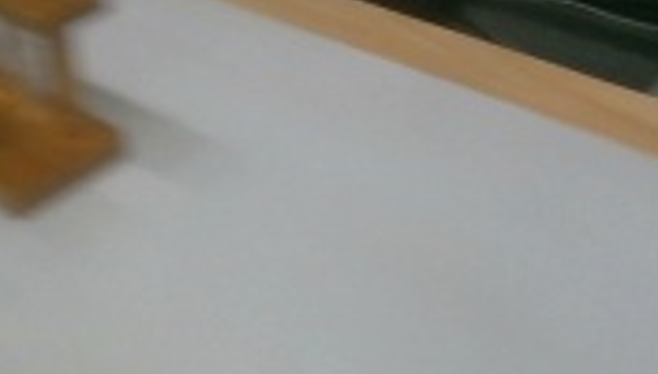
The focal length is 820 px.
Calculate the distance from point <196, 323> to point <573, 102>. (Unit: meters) 0.290 m
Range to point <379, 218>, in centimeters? 37.0 cm
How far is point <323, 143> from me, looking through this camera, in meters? 0.416 m
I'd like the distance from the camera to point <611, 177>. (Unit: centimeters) 40.6 cm
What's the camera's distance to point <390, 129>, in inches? 16.9 in
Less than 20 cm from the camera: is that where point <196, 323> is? Nope
